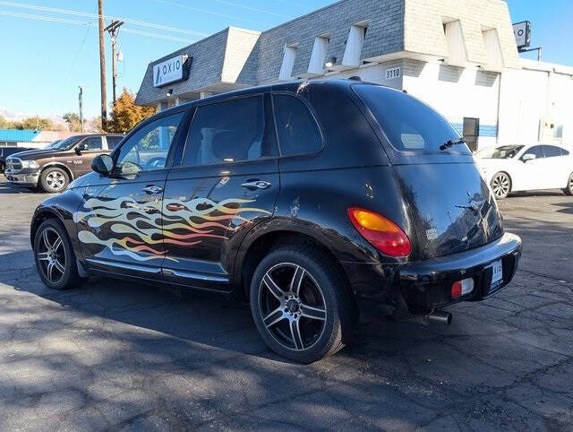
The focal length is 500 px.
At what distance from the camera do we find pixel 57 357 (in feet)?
11.7

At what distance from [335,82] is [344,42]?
1470 cm

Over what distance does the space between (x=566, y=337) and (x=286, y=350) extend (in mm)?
2129

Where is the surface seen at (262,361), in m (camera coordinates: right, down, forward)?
(-0.16, 1.00, 3.44)

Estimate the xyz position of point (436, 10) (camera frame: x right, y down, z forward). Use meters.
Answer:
(4.75, -6.50, 15.91)

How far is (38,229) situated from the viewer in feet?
17.5

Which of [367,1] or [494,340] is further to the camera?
[367,1]

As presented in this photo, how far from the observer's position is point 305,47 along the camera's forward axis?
1936cm

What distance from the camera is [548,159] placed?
13133mm

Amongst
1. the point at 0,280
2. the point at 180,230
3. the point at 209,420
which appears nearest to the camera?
the point at 209,420

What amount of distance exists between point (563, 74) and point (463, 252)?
20.8m

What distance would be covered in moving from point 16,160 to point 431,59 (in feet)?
43.5

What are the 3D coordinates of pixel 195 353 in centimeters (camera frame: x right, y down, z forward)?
(-65, 98, 360)

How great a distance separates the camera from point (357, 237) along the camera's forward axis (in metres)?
2.99

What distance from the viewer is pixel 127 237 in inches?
173

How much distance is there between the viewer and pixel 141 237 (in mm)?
4258

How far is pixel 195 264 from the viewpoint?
3.86 metres

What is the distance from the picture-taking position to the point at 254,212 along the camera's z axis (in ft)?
11.2

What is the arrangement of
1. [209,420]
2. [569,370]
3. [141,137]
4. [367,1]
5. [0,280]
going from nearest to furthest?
1. [209,420]
2. [569,370]
3. [141,137]
4. [0,280]
5. [367,1]

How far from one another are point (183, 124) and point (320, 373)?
2291mm

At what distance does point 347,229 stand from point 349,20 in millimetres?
15954

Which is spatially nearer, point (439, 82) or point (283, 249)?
point (283, 249)

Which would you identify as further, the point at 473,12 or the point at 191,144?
the point at 473,12
